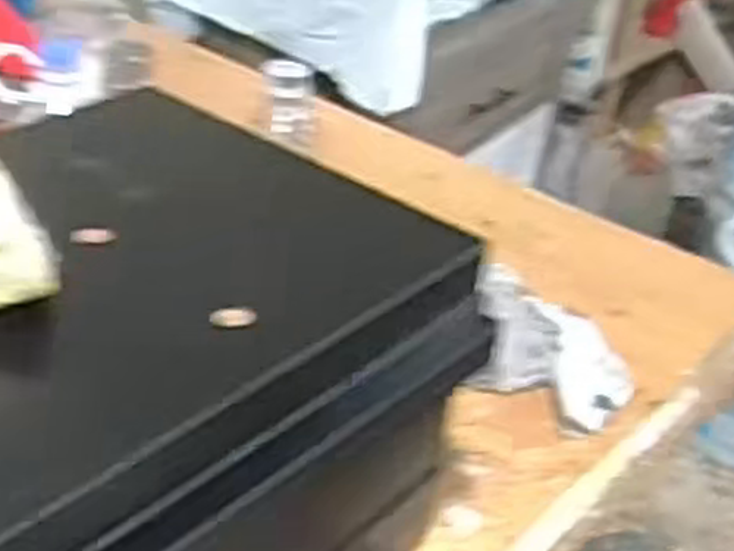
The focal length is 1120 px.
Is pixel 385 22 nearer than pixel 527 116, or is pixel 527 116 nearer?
pixel 385 22

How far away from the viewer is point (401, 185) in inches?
40.86

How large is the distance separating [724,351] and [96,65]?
60.9cm

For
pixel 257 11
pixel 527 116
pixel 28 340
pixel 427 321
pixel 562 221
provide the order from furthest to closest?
1. pixel 527 116
2. pixel 257 11
3. pixel 562 221
4. pixel 427 321
5. pixel 28 340

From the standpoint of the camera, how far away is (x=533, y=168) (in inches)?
92.35

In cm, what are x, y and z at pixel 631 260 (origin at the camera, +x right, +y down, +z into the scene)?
(22.0, -1.2, 94.7)

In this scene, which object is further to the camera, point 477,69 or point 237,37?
point 477,69

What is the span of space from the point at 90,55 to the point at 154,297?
536mm

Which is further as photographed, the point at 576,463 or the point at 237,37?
the point at 237,37

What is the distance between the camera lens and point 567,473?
721 millimetres

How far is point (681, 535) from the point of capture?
198.8cm

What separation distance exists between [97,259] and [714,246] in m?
1.668

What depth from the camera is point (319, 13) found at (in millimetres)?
1681

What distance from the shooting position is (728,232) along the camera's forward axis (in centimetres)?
209.8

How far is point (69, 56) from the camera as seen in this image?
2.577 feet

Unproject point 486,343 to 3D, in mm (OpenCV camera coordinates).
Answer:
(57, 33, 542)

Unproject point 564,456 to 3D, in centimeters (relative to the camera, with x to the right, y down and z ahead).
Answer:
(12.6, 11.6, 72.3)

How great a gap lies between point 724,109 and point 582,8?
59.5cm

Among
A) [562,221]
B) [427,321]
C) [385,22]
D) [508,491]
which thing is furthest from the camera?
[385,22]

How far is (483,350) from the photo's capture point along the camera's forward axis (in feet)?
1.774

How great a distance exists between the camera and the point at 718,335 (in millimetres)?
867

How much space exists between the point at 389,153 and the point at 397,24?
1.932 ft

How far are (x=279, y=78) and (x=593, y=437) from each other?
1.068ft
